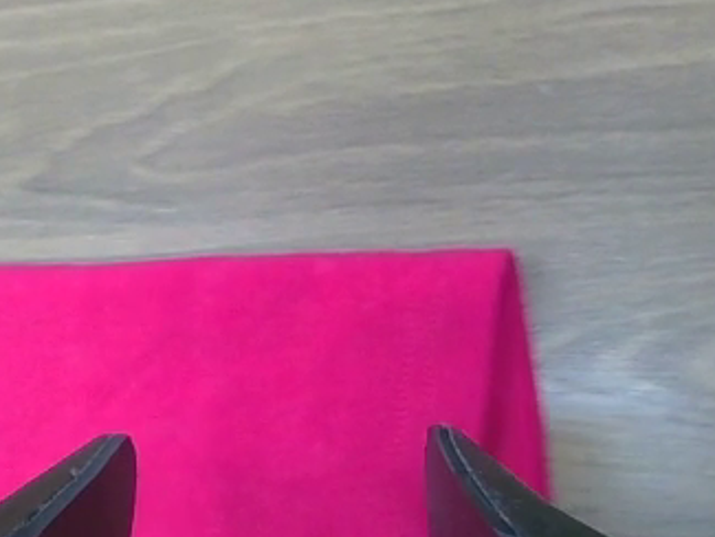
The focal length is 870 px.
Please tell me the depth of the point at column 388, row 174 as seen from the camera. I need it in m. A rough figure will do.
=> Close to 0.24 metres.
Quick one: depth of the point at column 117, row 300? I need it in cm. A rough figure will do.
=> The depth is 25 centimetres.
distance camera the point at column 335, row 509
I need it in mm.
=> I'd estimate 219 millimetres.
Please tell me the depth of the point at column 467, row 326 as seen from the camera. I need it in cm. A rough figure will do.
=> That's 22 centimetres.
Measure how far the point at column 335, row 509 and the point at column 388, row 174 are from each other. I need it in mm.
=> Around 92 millimetres, point to point.
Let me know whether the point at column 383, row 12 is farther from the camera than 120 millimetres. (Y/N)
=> Y
